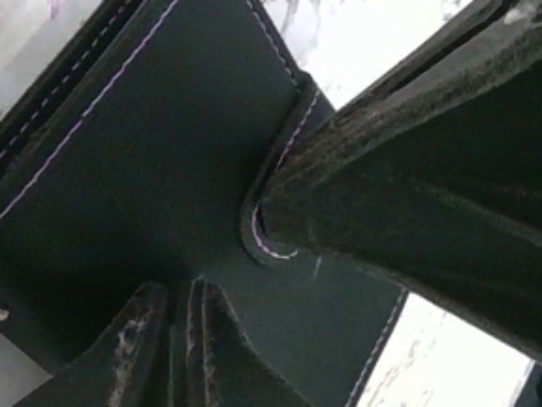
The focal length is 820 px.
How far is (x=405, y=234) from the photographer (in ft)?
0.460

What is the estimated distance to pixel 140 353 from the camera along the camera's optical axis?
0.348ft

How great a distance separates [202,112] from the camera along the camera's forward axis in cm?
15.2

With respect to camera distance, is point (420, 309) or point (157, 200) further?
point (420, 309)

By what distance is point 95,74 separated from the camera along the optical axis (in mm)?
135

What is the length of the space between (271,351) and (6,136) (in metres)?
0.072

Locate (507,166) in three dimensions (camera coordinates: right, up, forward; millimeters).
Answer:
(34, 5, 121)

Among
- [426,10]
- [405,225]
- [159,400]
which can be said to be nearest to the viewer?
[159,400]

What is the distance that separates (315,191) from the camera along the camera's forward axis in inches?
5.68

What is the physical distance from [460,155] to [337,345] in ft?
0.254

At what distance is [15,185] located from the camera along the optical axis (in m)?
0.126

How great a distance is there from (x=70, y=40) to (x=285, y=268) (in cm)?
6.4

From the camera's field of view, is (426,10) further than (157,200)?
Yes

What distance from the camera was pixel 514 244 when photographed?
0.426 ft

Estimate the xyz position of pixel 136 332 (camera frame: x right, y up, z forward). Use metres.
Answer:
(-0.019, -0.018, 0.114)

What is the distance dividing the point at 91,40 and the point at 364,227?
5.9cm

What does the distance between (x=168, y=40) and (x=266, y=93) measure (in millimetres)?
28

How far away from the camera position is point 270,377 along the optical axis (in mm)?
97

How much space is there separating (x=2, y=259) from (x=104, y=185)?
0.022 meters

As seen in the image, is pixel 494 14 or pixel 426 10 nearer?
pixel 494 14

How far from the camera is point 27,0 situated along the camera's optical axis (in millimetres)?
138

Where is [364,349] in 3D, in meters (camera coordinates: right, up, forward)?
(0.022, -0.035, 0.196)

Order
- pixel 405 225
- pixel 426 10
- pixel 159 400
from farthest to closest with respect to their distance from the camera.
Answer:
pixel 426 10
pixel 405 225
pixel 159 400
